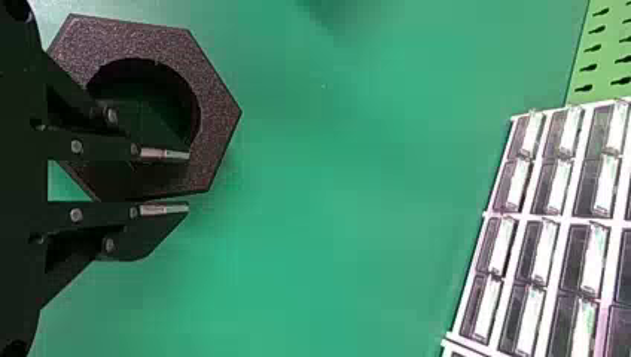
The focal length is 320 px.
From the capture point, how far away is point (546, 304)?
32.1 cm

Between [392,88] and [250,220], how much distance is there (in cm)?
19.6

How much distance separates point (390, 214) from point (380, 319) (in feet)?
0.337

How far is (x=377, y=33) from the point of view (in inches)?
12.33

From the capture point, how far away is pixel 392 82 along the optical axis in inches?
12.77

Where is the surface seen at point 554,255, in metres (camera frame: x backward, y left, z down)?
(-0.338, -0.252, 0.078)

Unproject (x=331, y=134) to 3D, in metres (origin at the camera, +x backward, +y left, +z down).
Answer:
(-0.280, -0.012, -0.041)

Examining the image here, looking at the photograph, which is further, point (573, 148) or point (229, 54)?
point (573, 148)

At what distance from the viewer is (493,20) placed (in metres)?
0.444

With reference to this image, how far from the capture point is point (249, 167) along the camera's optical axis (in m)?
0.236

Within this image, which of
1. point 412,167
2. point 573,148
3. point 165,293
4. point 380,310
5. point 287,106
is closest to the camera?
point 165,293

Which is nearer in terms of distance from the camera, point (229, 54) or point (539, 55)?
point (229, 54)

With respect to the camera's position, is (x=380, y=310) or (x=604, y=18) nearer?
(x=380, y=310)

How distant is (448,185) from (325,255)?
19.1cm

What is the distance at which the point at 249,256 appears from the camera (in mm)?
236

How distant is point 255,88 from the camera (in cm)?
23.8

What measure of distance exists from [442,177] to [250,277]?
251 millimetres

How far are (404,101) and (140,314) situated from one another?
29.4 cm

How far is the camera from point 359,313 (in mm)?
299

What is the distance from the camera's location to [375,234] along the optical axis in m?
0.311

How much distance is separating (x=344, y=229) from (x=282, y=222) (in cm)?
6.5

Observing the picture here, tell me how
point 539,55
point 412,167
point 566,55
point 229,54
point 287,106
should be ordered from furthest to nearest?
point 566,55 > point 539,55 > point 412,167 > point 287,106 > point 229,54

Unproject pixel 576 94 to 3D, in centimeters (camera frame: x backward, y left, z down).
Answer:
(-58.1, -47.5, -15.9)
